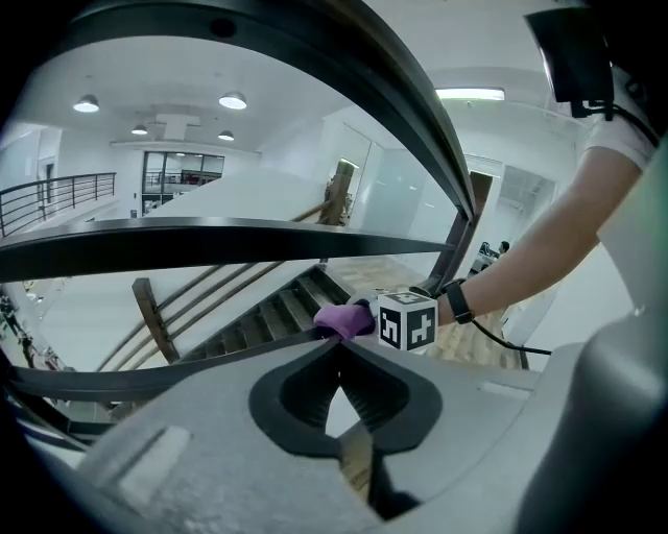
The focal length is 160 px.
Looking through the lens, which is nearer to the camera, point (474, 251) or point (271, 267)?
point (271, 267)

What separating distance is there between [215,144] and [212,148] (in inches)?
8.92

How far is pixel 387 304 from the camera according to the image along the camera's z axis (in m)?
0.234

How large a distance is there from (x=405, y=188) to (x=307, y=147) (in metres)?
2.035

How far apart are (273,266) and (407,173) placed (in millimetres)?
2994

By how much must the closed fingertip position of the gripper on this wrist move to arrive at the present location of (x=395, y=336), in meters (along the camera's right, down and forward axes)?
(0.077, 0.051, 0.096)

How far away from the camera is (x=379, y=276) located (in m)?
2.103

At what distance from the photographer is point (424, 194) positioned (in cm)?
255.4

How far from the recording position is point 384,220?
3272 millimetres

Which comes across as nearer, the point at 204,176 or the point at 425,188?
the point at 425,188

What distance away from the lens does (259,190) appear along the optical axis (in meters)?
1.287

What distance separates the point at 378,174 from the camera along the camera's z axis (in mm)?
3253

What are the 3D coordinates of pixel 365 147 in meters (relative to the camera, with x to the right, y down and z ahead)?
(0.629, -2.421, 2.819)

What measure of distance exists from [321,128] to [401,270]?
2756 millimetres

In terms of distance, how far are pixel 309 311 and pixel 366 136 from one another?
3.333 meters

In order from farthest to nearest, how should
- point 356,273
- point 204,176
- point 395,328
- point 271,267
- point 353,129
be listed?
point 204,176 → point 353,129 → point 356,273 → point 271,267 → point 395,328

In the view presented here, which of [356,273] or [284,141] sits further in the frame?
[284,141]

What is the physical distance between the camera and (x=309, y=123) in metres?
2.279

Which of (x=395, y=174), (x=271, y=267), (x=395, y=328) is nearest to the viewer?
(x=395, y=328)

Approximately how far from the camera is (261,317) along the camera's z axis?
1549 mm

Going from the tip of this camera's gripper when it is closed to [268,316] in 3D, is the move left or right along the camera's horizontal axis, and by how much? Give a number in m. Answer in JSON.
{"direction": "left", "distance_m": 0.704}

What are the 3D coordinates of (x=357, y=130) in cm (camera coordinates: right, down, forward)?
(41.8, -254.0, 247.1)

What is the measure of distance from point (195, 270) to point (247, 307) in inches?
27.71

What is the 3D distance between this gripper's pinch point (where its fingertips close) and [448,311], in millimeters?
207

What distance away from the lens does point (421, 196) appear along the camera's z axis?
2.609m

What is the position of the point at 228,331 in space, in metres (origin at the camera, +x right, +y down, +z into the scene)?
(-1.207, 0.762, 1.492)

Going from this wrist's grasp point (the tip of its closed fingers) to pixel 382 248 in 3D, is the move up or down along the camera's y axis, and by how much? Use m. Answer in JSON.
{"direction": "up", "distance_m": 0.076}
